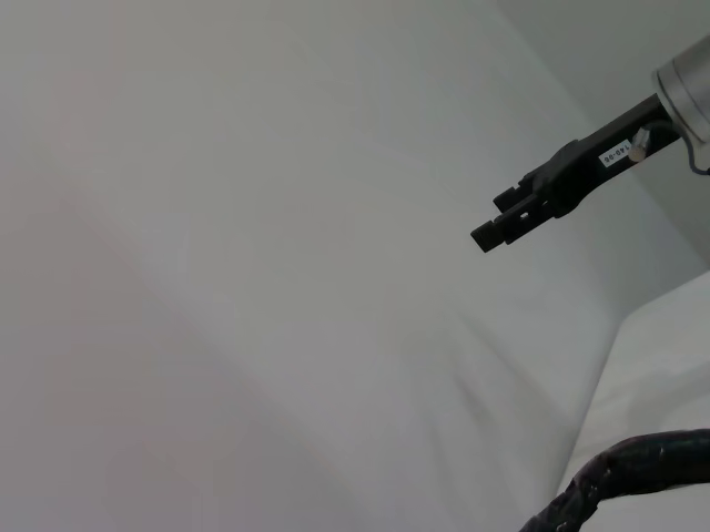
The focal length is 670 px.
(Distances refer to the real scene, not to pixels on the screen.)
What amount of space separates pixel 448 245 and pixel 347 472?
10.23 inches

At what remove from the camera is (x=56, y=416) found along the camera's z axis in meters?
0.34

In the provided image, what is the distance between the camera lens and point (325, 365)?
460 mm

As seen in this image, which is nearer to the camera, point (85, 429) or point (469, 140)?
point (85, 429)

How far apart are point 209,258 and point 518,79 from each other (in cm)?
61.8

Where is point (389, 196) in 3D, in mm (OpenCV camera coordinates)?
(37, -64, 593)

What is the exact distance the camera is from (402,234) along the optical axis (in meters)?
0.58

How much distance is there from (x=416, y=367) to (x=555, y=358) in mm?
208

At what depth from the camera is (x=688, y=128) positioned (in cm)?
41.0

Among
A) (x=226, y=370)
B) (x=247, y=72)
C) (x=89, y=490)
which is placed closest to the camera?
(x=89, y=490)

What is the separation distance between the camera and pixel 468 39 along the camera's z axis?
2.804 ft

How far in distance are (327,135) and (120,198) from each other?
0.21 m

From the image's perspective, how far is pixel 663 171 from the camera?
997 millimetres

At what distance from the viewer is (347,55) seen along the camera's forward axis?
25.44 inches

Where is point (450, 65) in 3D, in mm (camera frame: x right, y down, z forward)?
(120, -236, 789)

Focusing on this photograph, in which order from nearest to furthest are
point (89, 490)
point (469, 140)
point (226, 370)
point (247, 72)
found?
1. point (89, 490)
2. point (226, 370)
3. point (247, 72)
4. point (469, 140)

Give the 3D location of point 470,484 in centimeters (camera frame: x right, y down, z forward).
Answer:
(9.1, 16.0, 50.4)

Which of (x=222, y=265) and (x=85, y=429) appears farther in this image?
(x=222, y=265)

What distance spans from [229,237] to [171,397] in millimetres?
121

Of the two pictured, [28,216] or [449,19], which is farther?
[449,19]

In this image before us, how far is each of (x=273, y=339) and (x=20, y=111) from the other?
7.91 inches

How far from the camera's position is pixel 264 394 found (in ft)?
1.37

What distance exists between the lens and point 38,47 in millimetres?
415
